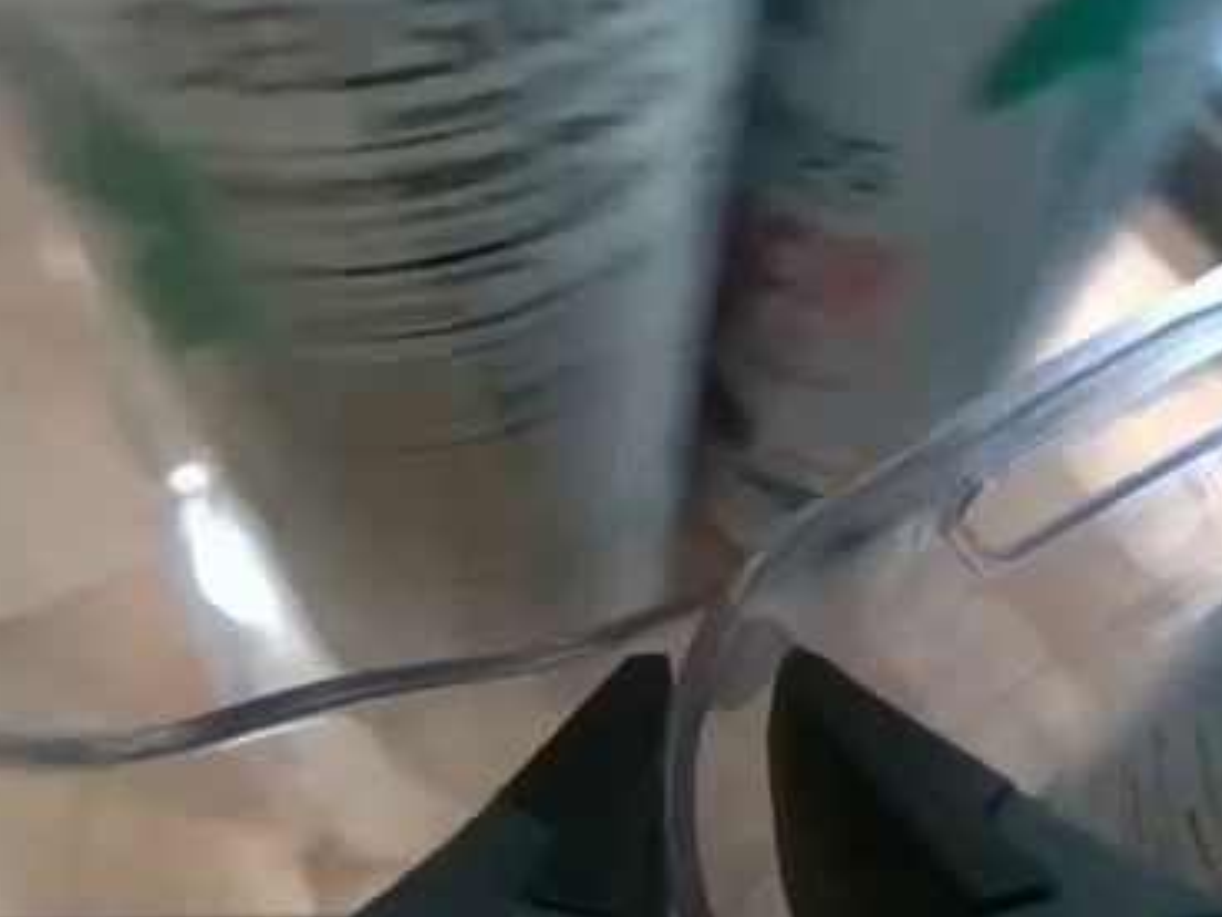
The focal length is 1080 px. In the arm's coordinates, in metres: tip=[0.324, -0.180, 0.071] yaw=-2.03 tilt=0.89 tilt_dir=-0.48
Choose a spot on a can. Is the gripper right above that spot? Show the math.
Can: at (984, 41)
Spot straight below the gripper: (680, 868)
Offset right in the picture ≈ 0.021 m
Offset up in the picture ≈ 0.052 m
Picture right, in the arm's axes = (cos(yaw), sin(yaw)) = (cos(-2.03), sin(-2.03)) = (-0.443, -0.896)
Picture up, in the arm's axes = (-sin(yaw), cos(yaw)) = (0.896, -0.443)
Move = offset right * picture right + offset up * picture up = 0.021 * (-0.443, -0.896) + 0.052 * (0.896, -0.443) = (0.037, -0.042) m
Goal = tip + move = (0.324, -0.180) + (0.037, -0.042) = (0.361, -0.222) m
Distance to move = sqrt(0.037^2 + (-0.042)^2) = 0.056 m
Lined up (within 0.02 m)? 0.056 >= 0.02, so no
